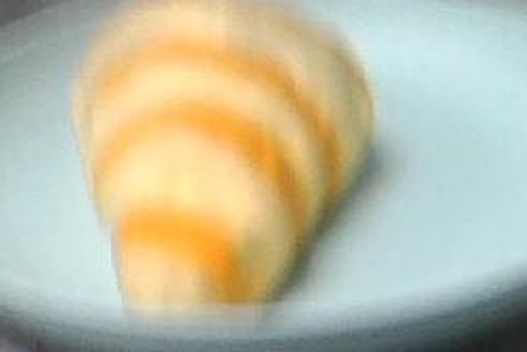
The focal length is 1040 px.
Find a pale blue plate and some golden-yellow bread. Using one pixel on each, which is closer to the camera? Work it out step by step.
Pale blue plate: at (493, 163), depth ≈ 29.8 cm
Golden-yellow bread: at (216, 131), depth ≈ 24.4 cm
Depths: 24.4 < 29.8
Closer to the camera: golden-yellow bread
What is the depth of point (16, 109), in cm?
32.8
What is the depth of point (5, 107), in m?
0.325
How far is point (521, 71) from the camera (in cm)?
32.2
